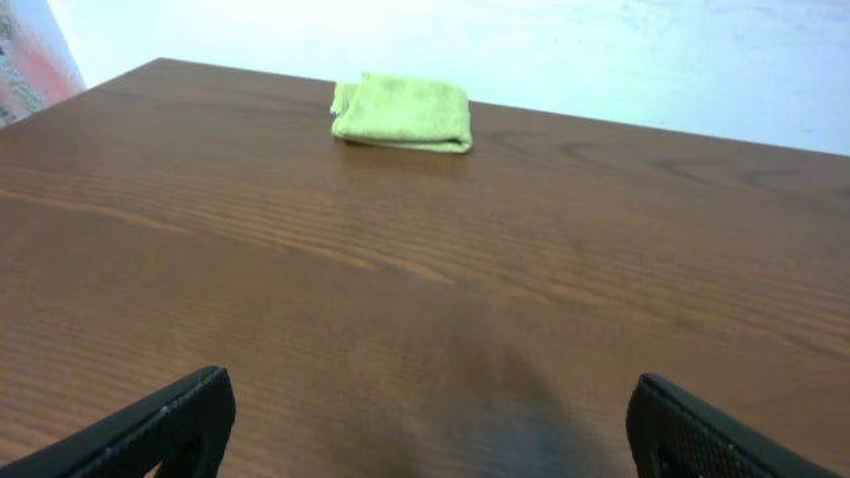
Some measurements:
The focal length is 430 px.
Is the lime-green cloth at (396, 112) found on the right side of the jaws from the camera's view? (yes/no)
no
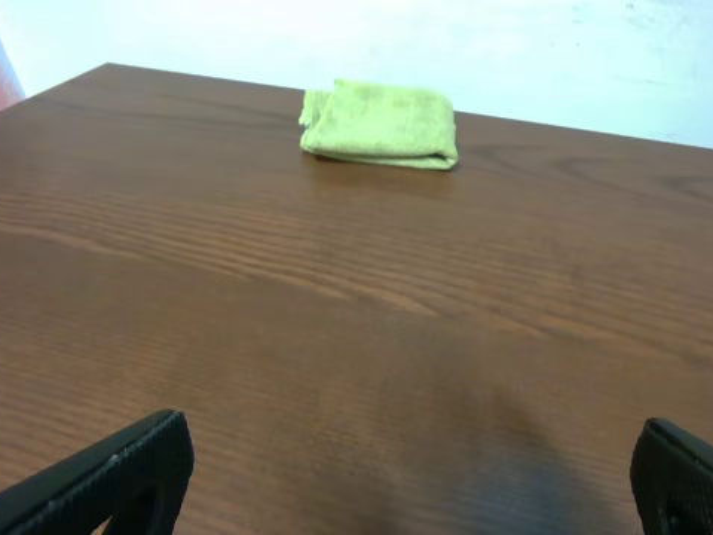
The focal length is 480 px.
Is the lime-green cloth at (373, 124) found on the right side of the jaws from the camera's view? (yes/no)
no
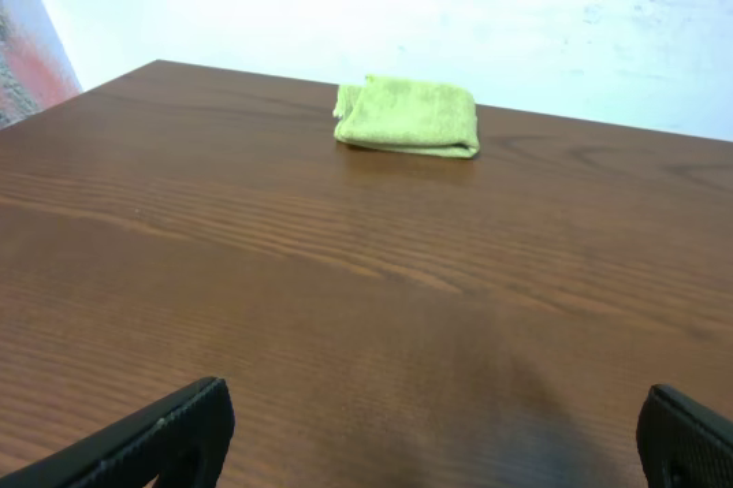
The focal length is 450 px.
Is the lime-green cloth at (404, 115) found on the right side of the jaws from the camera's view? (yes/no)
no
